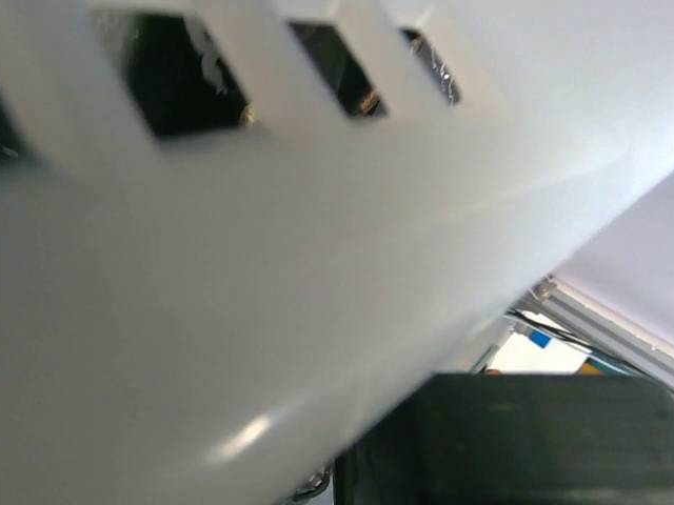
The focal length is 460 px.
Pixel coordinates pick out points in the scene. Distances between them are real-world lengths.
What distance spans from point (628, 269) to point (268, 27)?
0.527 meters

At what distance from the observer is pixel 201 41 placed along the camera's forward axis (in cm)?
10.2

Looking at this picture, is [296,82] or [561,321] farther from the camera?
[561,321]

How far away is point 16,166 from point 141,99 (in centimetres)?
2.9

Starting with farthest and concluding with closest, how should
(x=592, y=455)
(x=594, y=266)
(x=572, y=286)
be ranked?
(x=572, y=286) > (x=594, y=266) > (x=592, y=455)

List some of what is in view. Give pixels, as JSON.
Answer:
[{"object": "basket wall", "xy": [191, 316]}]

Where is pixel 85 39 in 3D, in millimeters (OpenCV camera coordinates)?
(-48, -41, 86)

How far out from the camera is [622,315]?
0.564 meters

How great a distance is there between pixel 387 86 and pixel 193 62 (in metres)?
0.064

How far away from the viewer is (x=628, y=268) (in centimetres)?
50.9

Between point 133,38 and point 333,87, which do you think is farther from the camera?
point 333,87

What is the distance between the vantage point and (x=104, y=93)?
0.301 feet

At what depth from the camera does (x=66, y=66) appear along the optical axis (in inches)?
3.33

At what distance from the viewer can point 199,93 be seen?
0.108 m

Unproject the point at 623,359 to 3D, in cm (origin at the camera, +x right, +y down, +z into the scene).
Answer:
(34.4, 12.8, 55.3)

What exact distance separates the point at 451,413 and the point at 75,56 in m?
0.092

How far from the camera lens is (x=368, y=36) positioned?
0.138 meters

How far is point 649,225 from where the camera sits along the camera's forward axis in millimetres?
444
